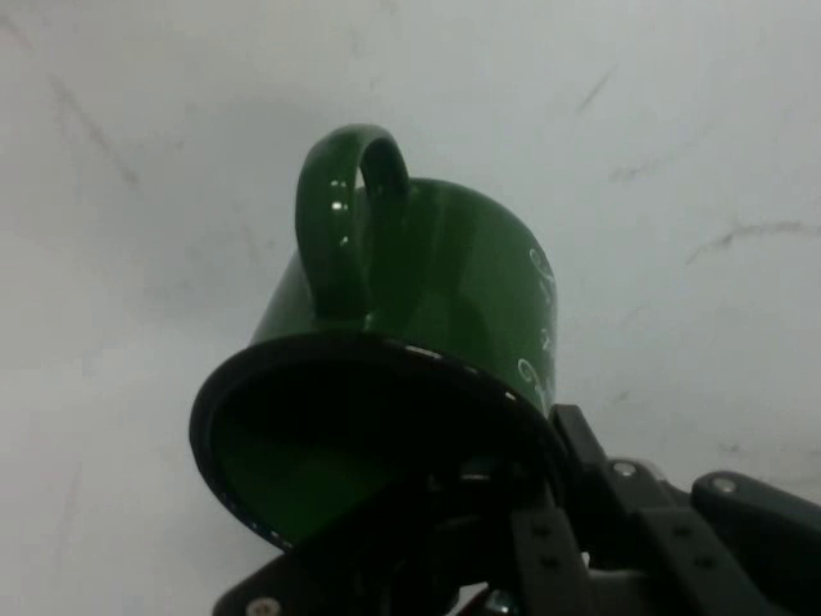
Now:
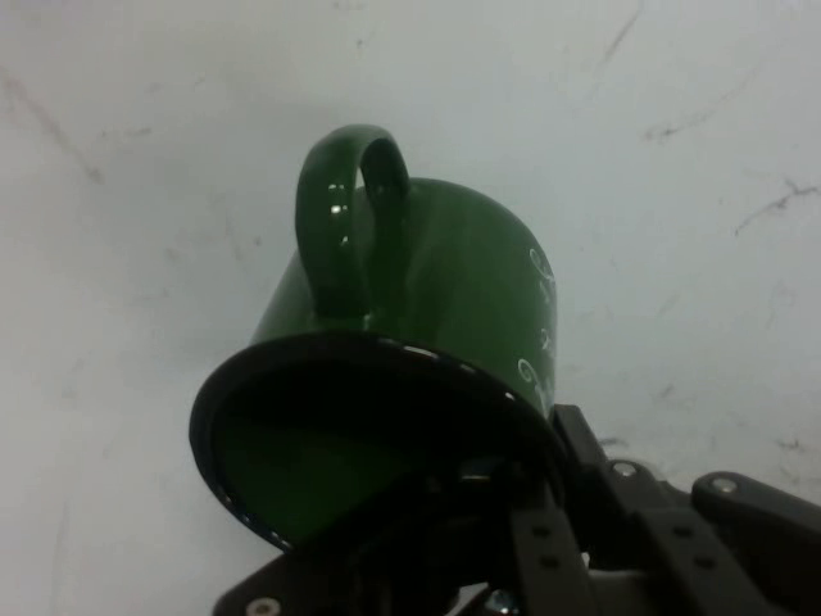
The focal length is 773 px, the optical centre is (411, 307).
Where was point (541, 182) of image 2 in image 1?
[523, 208]
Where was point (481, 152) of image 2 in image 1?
[472, 178]
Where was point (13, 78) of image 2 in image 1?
[63, 88]
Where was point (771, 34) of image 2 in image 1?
[724, 94]
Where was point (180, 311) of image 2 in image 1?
[194, 303]
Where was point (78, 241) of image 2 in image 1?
[108, 235]
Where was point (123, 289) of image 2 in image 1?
[144, 280]
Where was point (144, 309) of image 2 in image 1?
[161, 300]
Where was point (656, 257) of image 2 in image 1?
[618, 279]
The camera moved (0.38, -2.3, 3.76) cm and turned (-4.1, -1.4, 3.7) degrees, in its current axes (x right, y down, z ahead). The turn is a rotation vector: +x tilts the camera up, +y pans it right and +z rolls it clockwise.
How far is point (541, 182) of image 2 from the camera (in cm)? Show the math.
Match in image 1: (523, 208)
Lens distortion: small
Without the rotation = (523, 208) rotated by (4.1, 1.4, -3.7) degrees = (535, 143)
Parallax in y = 143 - 182 = -39 px
Pixels from centre = 143 - 307 = -164 px
Depth = (focal length · move down - pixels from centre · move ahead) / parallax = (773 · (-2.3) - (-164) · 3.76) / (-39) = (-1777.9 - (-616.64)) / (-39) = -1161.26 / (-39) = 29.8 cm
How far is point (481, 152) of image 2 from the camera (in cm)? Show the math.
Match in image 1: (472, 178)
Lens distortion: small
Without the rotation = (472, 178) rotated by (4.1, 1.4, -3.7) degrees = (482, 116)
Parallax in y = 116 - 152 = -36 px
Pixels from centre = 116 - 307 = -191 px
Depth = (focal length · move down - pixels from centre · move ahead) / parallax = (773 · (-2.3) - (-191) · 3.76) / (-36) = (-1777.9 - (-718.16)) / (-36) = -1059.74 / (-36) = 29.4 cm
